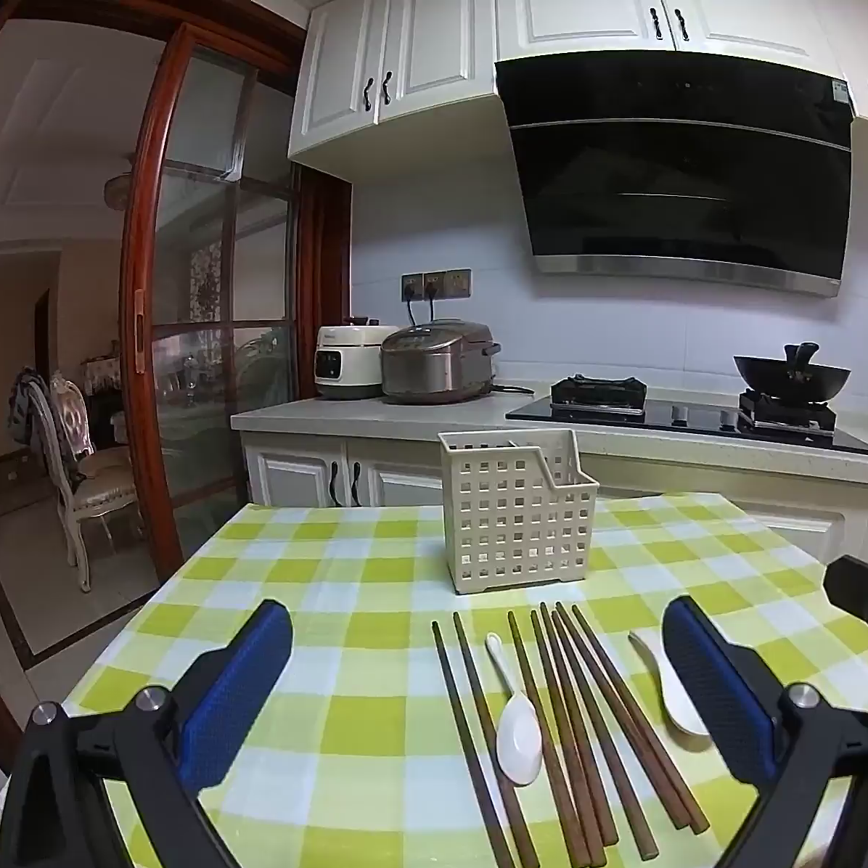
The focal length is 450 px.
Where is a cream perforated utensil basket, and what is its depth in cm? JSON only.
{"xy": [517, 493], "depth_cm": 41.8}
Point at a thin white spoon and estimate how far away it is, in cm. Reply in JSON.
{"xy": [679, 709], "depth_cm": 25.7}
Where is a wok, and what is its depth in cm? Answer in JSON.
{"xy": [800, 381], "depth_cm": 75.1}
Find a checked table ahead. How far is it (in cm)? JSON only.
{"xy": [344, 804], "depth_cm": 20.3}
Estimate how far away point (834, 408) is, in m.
1.04
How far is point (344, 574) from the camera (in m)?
0.48
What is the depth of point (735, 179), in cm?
79.8
